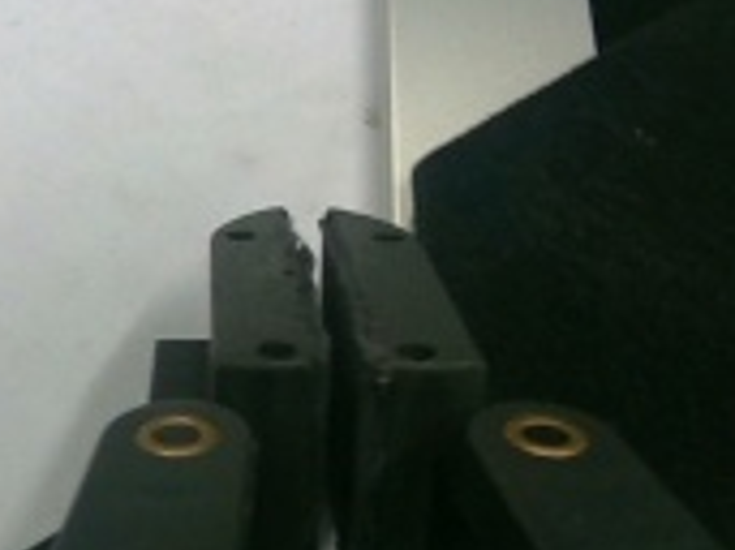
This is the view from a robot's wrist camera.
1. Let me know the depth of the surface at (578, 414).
3.1 in
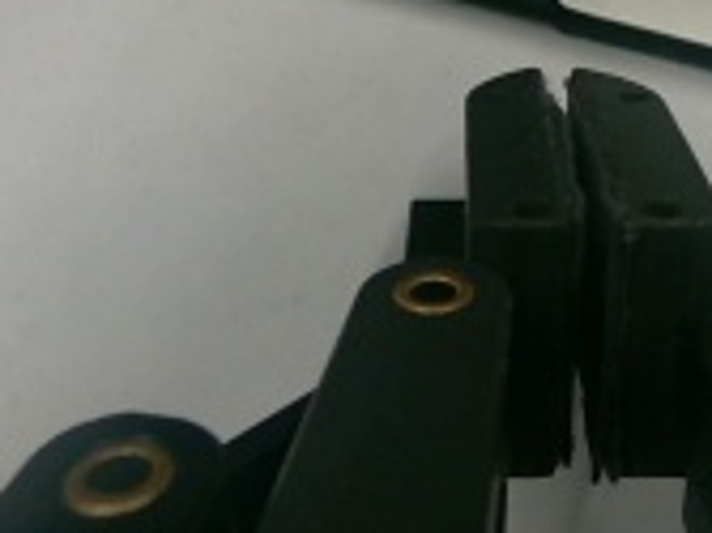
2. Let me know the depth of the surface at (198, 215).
4.6 in
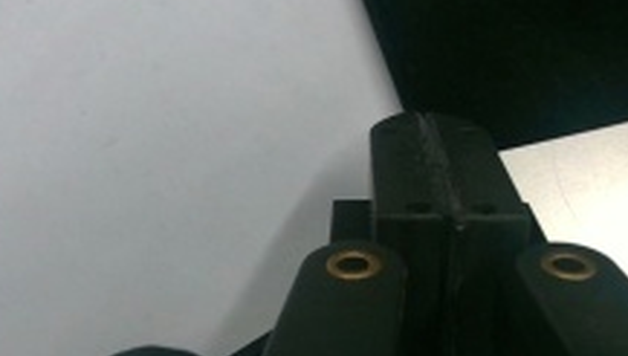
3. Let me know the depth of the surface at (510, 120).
4.2 in
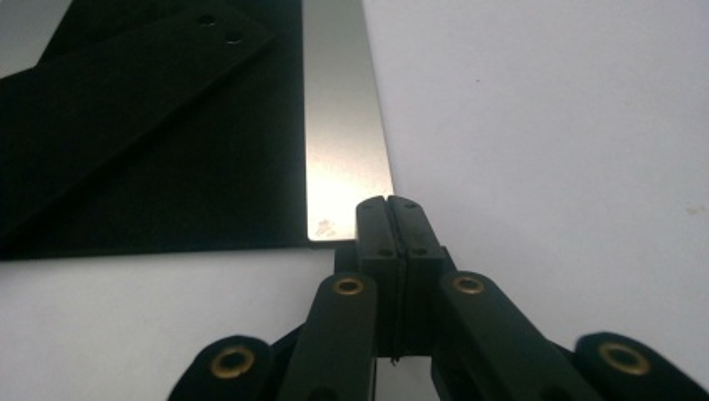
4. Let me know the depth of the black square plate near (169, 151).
4.2 in
